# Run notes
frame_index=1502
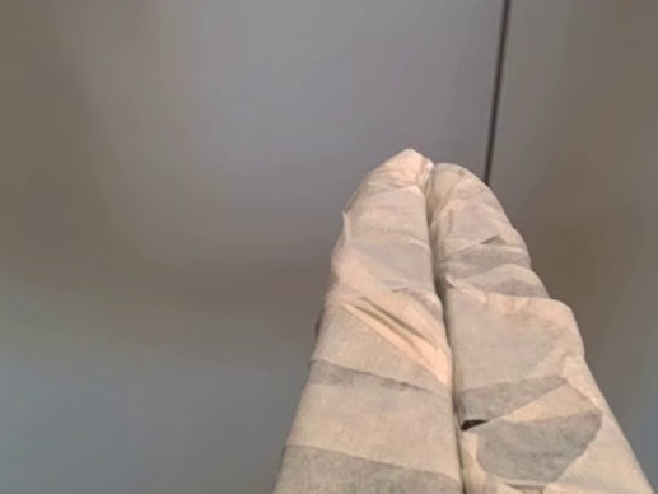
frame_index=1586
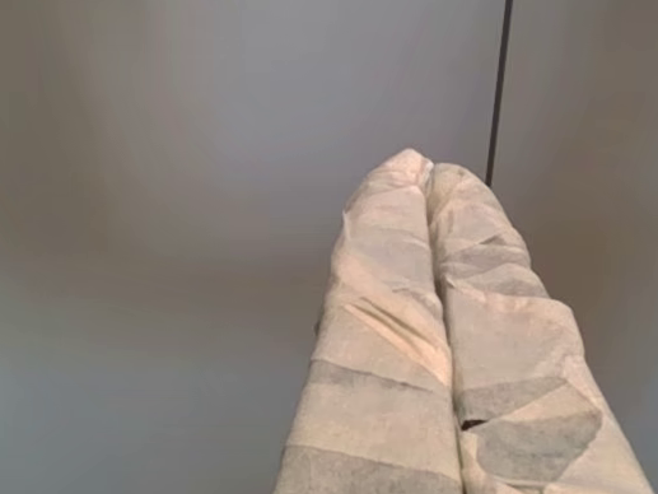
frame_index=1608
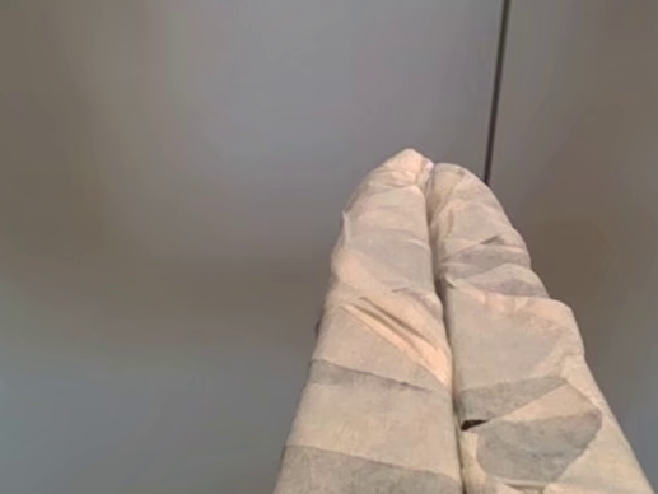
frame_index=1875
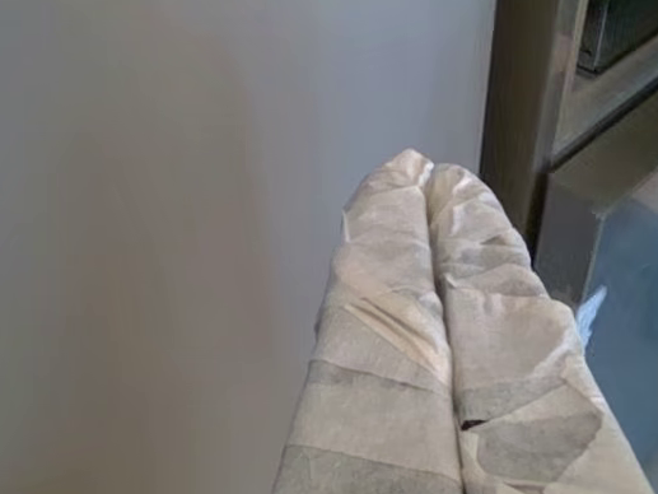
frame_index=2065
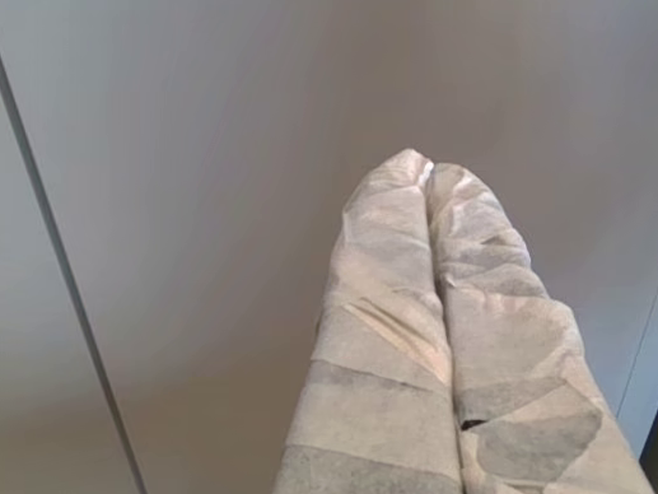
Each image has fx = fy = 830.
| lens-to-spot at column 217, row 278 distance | 0.50m |
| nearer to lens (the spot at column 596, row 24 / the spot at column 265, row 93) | The spot at column 265, row 93 |
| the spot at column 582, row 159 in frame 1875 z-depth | 0.67m |
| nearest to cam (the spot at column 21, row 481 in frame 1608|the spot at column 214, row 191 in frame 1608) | The spot at column 214, row 191 in frame 1608 |
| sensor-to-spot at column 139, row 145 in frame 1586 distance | 0.54m |
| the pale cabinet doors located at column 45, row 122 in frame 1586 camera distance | 0.52m |
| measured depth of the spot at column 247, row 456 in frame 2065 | 0.63m |
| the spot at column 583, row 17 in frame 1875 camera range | 0.62m |
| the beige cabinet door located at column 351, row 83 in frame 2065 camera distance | 0.45m |
